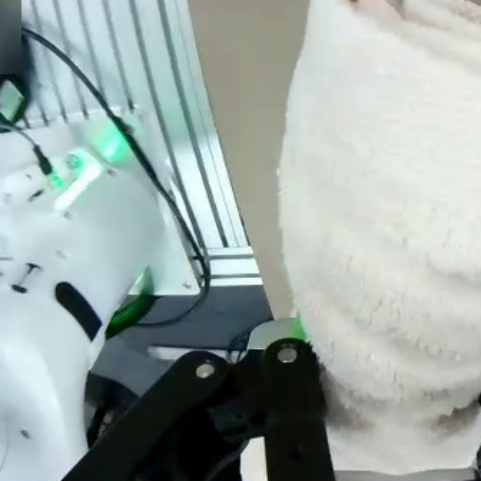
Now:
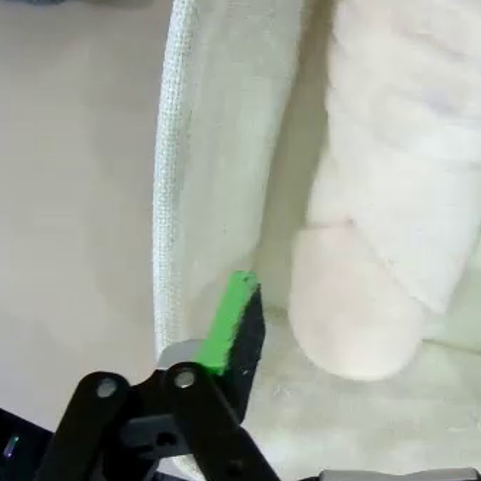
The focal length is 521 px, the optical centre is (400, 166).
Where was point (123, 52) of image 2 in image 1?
out of view
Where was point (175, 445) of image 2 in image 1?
on the gripper
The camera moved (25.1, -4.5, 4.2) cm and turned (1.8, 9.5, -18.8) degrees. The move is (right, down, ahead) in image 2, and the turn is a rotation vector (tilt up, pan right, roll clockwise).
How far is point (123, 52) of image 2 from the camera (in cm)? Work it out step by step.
Same point in image 1: out of view, so can't triangulate
Depth ≈ 23.7 cm
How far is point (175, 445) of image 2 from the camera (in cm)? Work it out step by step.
Same point in image 1: it moves with the camera, so can't triangulate
Depth ≈ 8.7 cm
